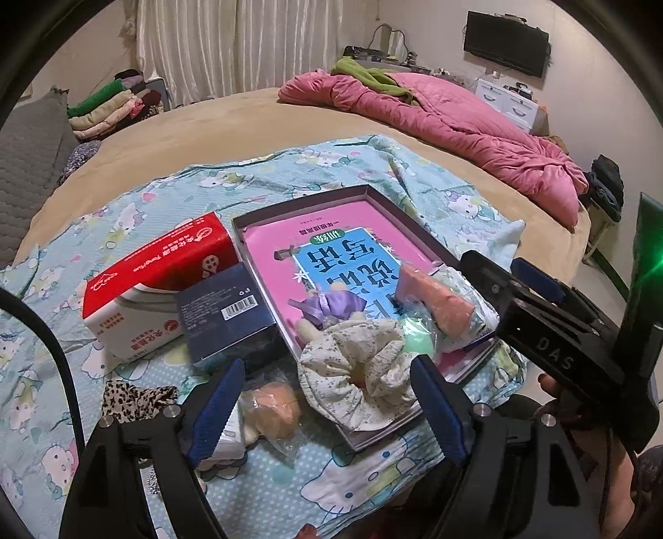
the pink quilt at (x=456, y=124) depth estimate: 60.1 cm
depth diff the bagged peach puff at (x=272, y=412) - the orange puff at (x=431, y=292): -6.1 cm
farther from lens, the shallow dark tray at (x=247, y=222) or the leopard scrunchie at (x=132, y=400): the shallow dark tray
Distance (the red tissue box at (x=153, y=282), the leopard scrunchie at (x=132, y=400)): 11.5 cm
